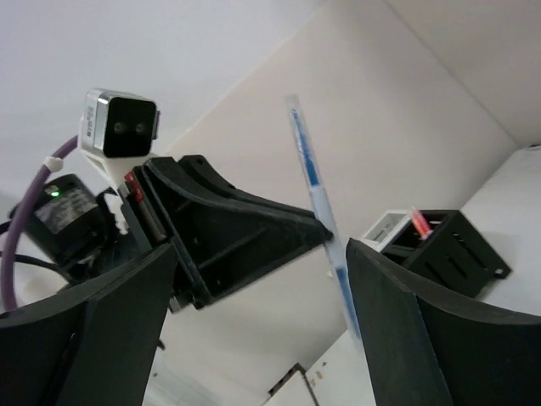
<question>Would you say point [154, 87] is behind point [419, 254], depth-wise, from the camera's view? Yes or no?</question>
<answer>yes</answer>
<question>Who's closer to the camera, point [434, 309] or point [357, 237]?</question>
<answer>point [434, 309]</answer>
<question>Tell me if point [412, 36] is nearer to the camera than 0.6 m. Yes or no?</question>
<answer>no</answer>
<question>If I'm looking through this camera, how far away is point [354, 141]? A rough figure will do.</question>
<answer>~0.77 m</answer>
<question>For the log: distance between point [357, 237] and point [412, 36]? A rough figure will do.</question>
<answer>~0.49 m</answer>
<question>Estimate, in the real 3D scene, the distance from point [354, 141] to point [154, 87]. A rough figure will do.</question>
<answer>~0.46 m</answer>
